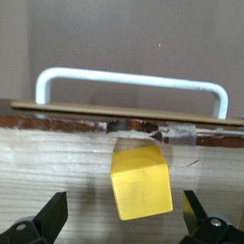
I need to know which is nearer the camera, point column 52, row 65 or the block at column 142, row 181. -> The closer one is the block at column 142, row 181.
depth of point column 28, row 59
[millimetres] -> I'd estimate 303 mm.
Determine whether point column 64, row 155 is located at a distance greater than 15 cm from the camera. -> yes
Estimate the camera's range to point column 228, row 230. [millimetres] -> 95 mm from the camera.
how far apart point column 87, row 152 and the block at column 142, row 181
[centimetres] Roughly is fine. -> It's about 7 cm.
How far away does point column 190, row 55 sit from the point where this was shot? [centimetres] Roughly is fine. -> I'd say 30 cm.
